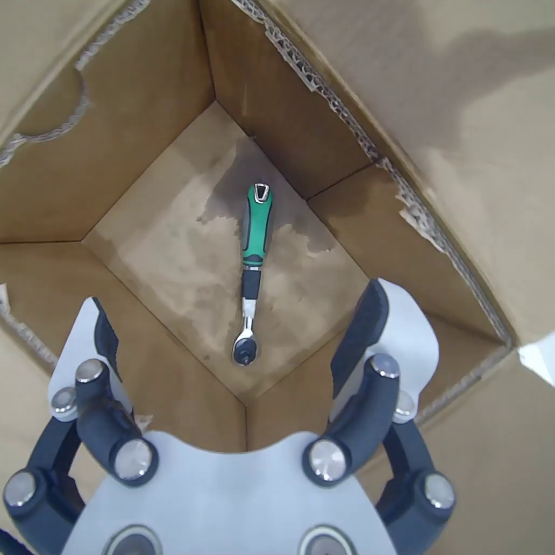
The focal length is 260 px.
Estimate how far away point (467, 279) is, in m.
0.144
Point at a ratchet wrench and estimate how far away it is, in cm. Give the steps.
Position in the image: (250, 267)
Edges: (244, 366), (261, 182)
Apparent size = sqrt((261 - 244)^2 + (366 - 182)^2) = 185 px
Actual size ≈ 20.4 cm
Depth = focal length * actual size / apparent size = 260 * 20.4 / 185 = 28.7 cm
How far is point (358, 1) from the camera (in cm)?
10.9
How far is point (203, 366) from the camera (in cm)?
31.6
